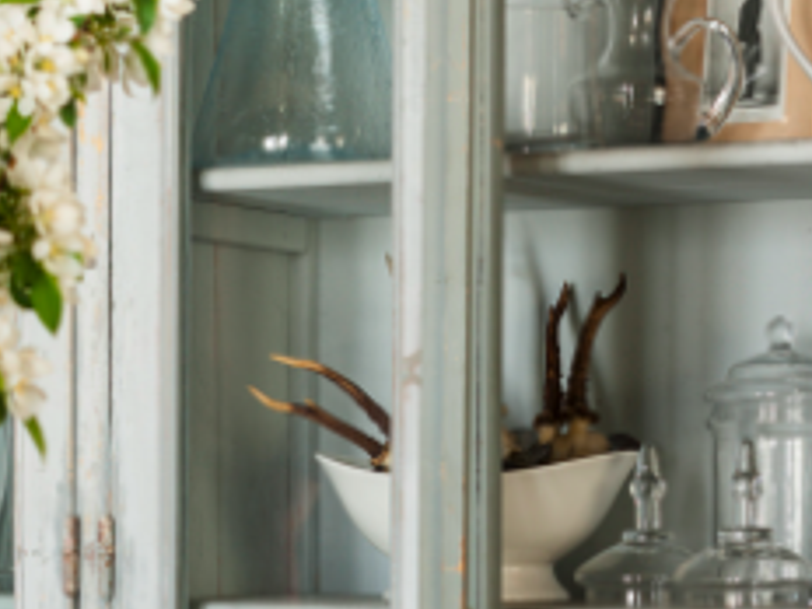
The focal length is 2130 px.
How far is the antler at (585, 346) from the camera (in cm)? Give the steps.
Edge pixels: (620, 274), (585, 418)
Real span ≈ 15.0 cm
Span in pixels = √((620 − 585)² + (418 − 274)²) = 148 px
Depth = focal length × real span ÷ span in pixels = 2130 × 15.0 ÷ 148 = 215.9 cm
